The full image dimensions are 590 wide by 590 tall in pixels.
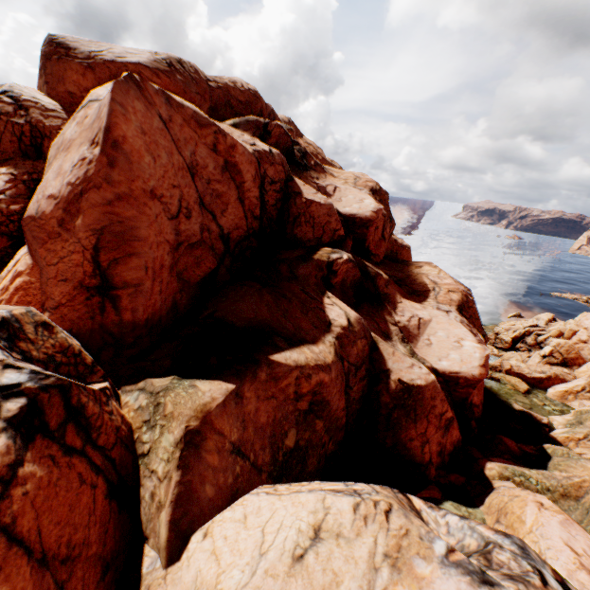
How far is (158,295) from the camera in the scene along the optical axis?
1382cm

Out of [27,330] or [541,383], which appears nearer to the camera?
[27,330]

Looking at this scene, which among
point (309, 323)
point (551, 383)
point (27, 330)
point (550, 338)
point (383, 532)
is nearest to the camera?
point (383, 532)

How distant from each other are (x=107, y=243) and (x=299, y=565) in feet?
39.8

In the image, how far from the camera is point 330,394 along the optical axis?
14.5 m

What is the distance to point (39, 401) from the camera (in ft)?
20.2

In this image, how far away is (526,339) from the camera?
4732 centimetres

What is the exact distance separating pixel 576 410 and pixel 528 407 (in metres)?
3.94

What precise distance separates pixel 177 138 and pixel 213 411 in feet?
48.1

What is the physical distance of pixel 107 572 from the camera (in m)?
6.38

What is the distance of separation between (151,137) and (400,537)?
1723 cm

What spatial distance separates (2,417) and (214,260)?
13634 mm

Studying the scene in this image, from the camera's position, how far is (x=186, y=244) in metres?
17.0

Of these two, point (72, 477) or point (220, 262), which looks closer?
point (72, 477)

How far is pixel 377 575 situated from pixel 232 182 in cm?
2055

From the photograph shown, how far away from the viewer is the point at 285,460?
490 inches

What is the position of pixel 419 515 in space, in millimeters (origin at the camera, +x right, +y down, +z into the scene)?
(3459, 6155, 8409)

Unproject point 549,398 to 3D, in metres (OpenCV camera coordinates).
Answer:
(31.27, 12.69, 37.22)

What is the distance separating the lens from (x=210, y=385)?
9908mm

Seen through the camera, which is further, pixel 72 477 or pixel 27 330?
pixel 27 330

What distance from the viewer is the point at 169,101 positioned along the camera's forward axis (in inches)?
648

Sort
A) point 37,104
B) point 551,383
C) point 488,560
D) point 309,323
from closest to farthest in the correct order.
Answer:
point 488,560 < point 309,323 < point 37,104 < point 551,383

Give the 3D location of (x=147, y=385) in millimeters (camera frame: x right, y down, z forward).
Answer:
(-4972, 3068, 10155)
